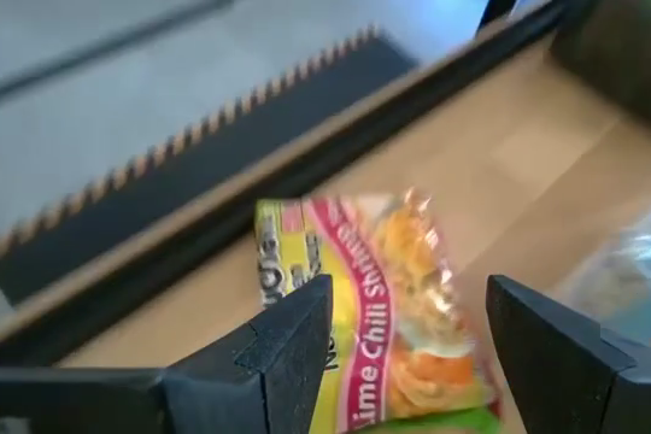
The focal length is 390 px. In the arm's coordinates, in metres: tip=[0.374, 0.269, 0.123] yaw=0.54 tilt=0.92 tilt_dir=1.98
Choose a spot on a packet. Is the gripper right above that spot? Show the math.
Packet: at (405, 371)
Where the gripper would land: (366, 357)
Gap right in the image ≈ 0.018 m
Gap up in the image ≈ -0.005 m
Image right, in the arm's axes = (cos(yaw), sin(yaw)) = (cos(0.54), sin(0.54)) = (0.858, 0.514)
Image up, in the arm's axes = (-sin(yaw), cos(yaw)) = (-0.514, 0.858)
Move = gap right * image right + gap up * image up = 0.018 * (0.858, 0.514) + (-0.005) * (-0.514, 0.858) = (0.018, 0.005) m
New position = tip + move = (0.374, 0.269) + (0.018, 0.005) = (0.392, 0.274) m
Length of the move = sqrt(0.018^2 + 0.005^2) = 0.019 m
Lined up (within 0.02 m)? 0.019 < 0.02, so yes
